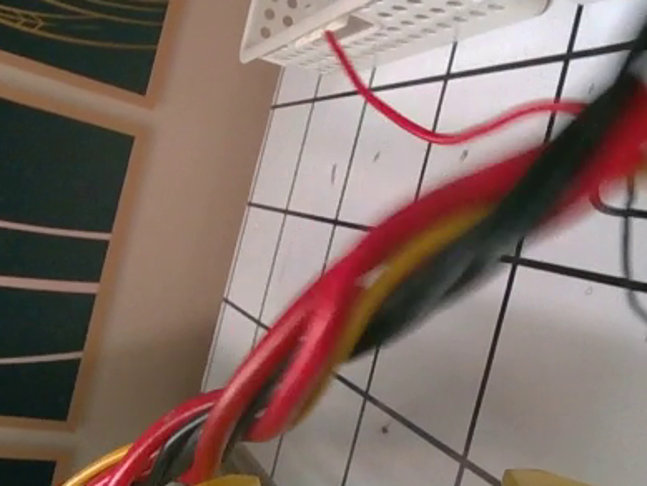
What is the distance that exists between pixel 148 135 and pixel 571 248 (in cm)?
53.0

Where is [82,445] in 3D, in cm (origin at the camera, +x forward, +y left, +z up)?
(70.9, 25.6, -21.6)

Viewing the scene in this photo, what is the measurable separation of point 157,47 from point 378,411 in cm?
48.4

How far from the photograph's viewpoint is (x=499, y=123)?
333 millimetres

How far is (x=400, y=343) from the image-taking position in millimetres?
378

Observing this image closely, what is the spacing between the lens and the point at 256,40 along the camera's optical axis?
50.8 centimetres

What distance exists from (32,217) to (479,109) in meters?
0.487

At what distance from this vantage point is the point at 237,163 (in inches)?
29.41

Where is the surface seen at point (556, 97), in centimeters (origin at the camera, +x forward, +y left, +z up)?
(30.8, -11.1, 6.9)

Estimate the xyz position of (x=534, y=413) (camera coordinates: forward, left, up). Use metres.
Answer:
(0.277, -0.092, -0.074)

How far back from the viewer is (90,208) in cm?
69.1

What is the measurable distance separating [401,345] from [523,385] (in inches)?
4.00

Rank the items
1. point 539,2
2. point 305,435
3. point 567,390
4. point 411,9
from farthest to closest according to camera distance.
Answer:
point 305,435, point 411,9, point 539,2, point 567,390

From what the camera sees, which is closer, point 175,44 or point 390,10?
point 390,10

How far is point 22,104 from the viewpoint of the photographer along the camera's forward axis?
0.657 metres

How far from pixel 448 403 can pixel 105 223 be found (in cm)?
47.9

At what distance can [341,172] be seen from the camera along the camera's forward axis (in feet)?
1.639

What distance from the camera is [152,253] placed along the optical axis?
71.9 centimetres

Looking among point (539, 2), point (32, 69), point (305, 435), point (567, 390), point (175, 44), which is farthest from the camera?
point (175, 44)

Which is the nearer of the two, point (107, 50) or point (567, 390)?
point (567, 390)

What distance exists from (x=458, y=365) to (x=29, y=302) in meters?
0.501

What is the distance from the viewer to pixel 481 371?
313mm
